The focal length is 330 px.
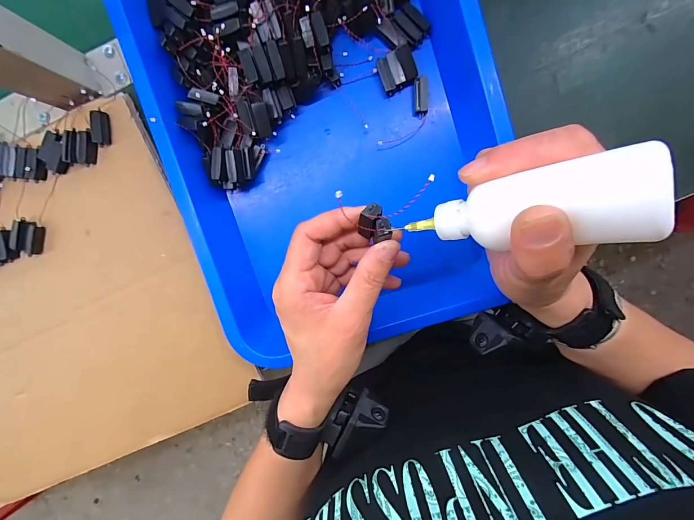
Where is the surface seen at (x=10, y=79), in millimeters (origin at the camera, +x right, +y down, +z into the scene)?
(-269, -145, 266)

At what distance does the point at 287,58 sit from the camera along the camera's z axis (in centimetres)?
27.0

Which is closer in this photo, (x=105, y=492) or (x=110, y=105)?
(x=110, y=105)

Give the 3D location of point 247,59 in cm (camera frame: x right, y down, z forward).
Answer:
(-7.9, -15.9, 26.3)

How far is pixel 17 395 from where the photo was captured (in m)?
0.33

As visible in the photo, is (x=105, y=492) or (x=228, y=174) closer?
(x=228, y=174)

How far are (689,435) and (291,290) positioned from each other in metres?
0.26

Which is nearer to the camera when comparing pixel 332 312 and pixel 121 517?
pixel 332 312

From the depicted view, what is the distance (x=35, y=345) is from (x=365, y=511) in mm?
349

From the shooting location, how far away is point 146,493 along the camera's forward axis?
1.15m

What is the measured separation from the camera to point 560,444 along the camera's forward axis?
0.22 m

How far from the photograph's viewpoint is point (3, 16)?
0.24m

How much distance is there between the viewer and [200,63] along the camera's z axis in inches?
10.84

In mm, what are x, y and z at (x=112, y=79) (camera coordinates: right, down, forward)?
(-216, -166, 306)

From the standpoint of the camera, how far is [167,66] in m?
0.28

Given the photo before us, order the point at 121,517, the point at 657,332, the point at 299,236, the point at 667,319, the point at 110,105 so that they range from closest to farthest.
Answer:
the point at 299,236
the point at 657,332
the point at 110,105
the point at 667,319
the point at 121,517

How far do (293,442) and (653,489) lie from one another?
217mm

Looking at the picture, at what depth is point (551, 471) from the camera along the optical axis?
0.20 meters

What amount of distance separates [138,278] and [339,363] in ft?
0.75

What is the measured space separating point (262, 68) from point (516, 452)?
339 mm

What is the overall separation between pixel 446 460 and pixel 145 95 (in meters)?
0.36

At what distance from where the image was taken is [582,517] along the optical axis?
7.18 inches

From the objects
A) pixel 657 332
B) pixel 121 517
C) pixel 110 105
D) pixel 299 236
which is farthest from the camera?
pixel 121 517
